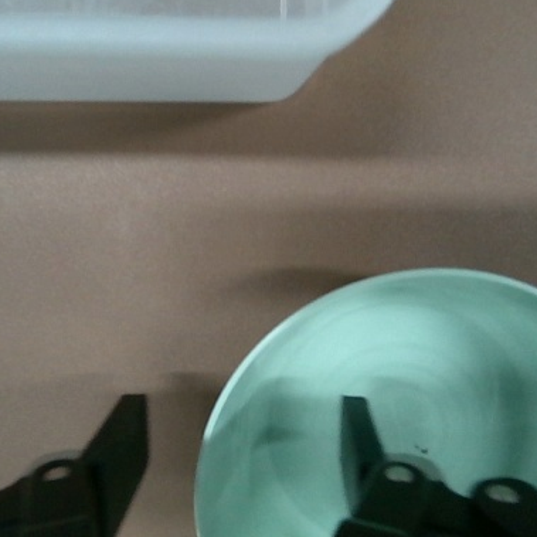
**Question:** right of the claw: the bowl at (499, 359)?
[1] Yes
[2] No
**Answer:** 1

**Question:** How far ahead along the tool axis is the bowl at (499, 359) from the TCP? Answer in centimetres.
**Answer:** 1.1 centimetres

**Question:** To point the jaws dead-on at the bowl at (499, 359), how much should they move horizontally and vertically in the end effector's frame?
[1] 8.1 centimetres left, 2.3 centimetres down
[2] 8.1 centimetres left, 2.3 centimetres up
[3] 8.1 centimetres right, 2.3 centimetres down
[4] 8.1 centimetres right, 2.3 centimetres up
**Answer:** 4

